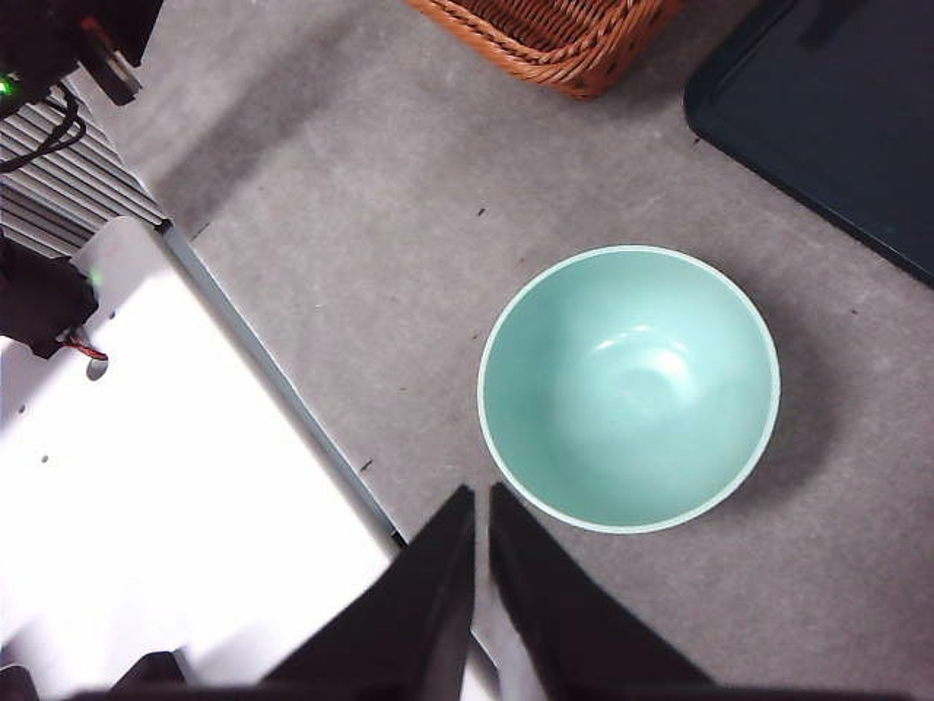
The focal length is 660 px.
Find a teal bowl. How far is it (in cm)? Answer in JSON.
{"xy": [628, 387], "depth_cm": 31.9}
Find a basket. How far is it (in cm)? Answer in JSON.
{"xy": [575, 47], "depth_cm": 31.4}
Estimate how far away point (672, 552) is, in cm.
29.2
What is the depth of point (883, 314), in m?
0.289
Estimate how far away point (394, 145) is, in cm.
42.1
